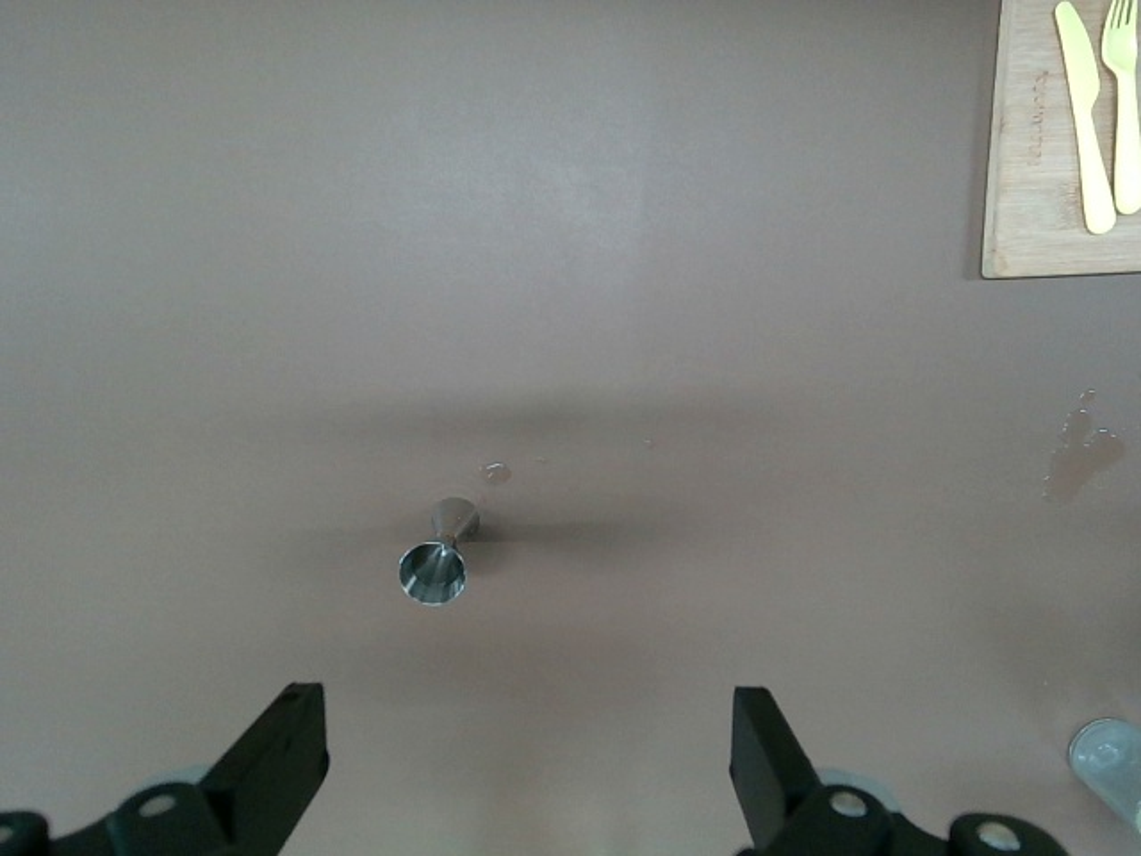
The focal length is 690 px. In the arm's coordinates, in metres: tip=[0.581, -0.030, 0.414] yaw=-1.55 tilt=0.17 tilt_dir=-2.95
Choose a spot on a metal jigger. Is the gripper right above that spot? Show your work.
Metal jigger: pixel (434, 575)
Where the gripper would land: (548, 383)
Offset right in the picture ≈ -0.085 m
Offset up in the picture ≈ -0.119 m
Picture right, in the arm's axes = (cos(yaw), sin(yaw)) = (cos(-1.55), sin(-1.55)) = (0.021, -1.000)
Picture up, in the arm's axes = (-sin(yaw), cos(yaw)) = (1.000, 0.021)
Move = offset right × picture right + offset up × picture up = -0.085 × (0.021, -1.000) + (-0.119) × (1.000, 0.021) = (-0.121, 0.083) m
New position = tip + move = (0.581, -0.030) + (-0.121, 0.083) = (0.460, 0.053) m
Length of the move = √((-0.121)² + 0.083²) = 0.147 m
Lined up (within 0.02 m)? 0.147 ≥ 0.02, so no
